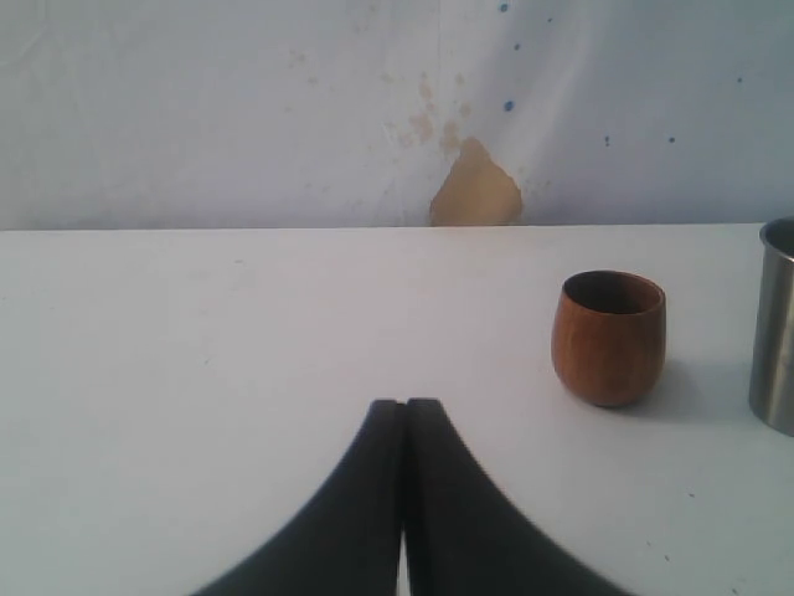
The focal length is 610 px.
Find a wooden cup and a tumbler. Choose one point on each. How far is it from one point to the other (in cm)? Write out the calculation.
Wooden cup: at (608, 339), depth ≈ 38.2 cm
Tumbler: at (778, 325), depth ≈ 36.1 cm
Difference in the image plane ≈ 9.2 cm
Depth difference = 38.2 − 36.1 = 2.1 cm
Distance = √(difference in the image plane² + depth difference²) = √(9.2² + 2.1²) = 9.4 cm
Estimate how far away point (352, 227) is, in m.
0.74
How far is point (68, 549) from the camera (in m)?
0.35
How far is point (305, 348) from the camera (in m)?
0.50
